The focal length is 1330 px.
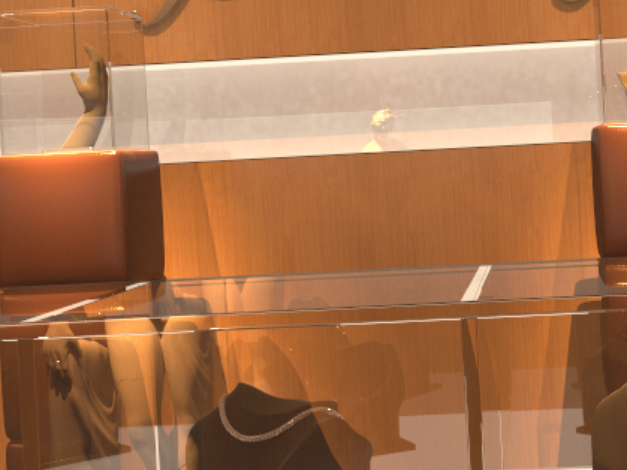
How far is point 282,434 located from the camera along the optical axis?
186cm

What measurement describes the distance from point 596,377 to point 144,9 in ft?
13.0

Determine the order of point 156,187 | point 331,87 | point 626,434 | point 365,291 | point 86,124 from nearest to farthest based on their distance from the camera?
1. point 626,434
2. point 365,291
3. point 86,124
4. point 156,187
5. point 331,87

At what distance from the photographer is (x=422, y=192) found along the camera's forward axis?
5.30m

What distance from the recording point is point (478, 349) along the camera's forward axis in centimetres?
181

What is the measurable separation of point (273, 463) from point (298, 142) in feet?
11.7

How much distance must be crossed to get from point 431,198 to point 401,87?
18.1 inches

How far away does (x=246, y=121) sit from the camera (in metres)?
5.41

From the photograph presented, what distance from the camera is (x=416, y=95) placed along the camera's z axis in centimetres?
528

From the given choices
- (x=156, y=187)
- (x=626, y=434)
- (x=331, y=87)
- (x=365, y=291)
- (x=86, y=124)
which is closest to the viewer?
(x=626, y=434)

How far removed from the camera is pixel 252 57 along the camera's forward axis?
5.39 meters

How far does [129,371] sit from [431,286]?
468 mm

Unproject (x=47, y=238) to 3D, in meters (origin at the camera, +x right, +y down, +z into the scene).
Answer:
(-0.90, 0.01, 4.71)

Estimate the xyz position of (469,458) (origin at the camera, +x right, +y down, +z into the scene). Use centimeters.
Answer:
(21, 31, 182)

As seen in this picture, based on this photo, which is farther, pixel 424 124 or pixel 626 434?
pixel 424 124

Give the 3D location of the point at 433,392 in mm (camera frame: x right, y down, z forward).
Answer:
(164, 216, 1824)

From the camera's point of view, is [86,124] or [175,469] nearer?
[175,469]

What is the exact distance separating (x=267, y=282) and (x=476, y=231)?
3055mm

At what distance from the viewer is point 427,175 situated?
5291mm

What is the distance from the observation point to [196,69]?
543 cm

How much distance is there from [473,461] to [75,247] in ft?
10.1

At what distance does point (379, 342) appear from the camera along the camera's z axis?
6.01 ft

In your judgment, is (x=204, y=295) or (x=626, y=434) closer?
(x=626, y=434)
